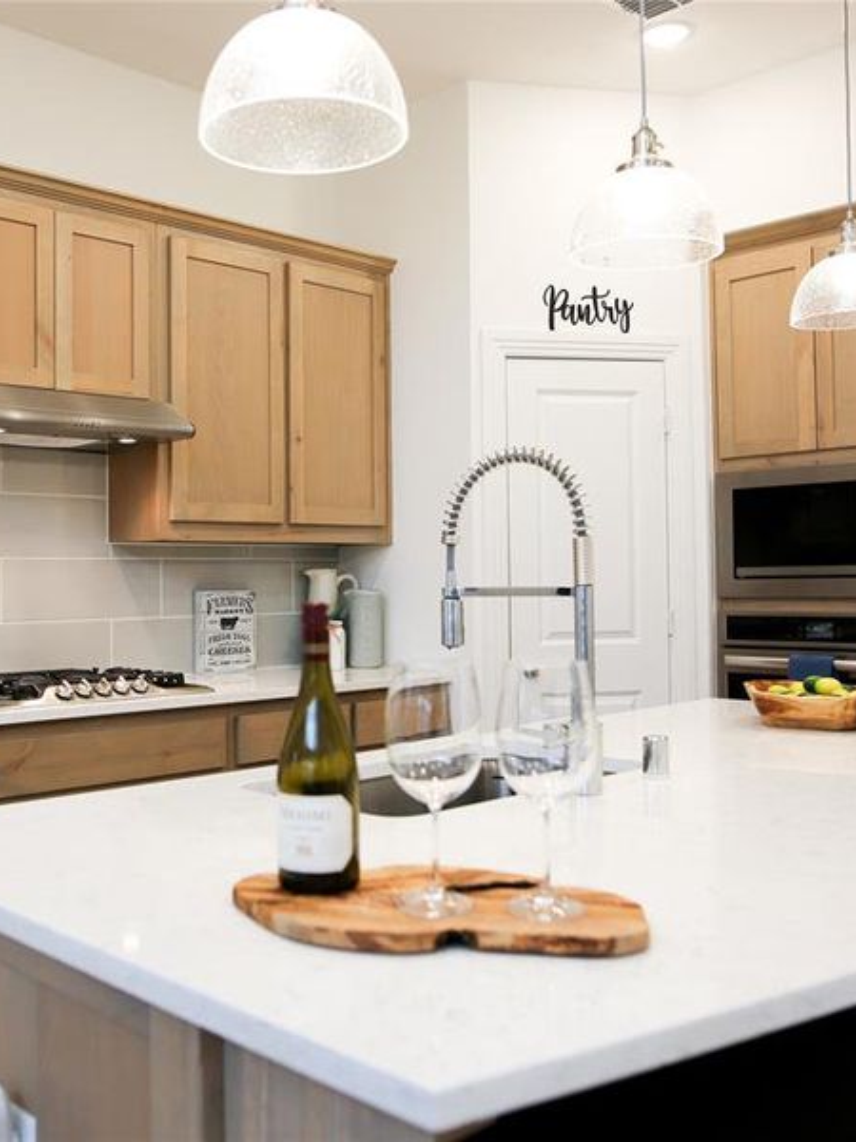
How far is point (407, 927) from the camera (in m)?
1.065
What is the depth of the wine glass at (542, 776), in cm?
117.4
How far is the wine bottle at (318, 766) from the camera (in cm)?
114.1
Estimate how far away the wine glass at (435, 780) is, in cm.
115.5
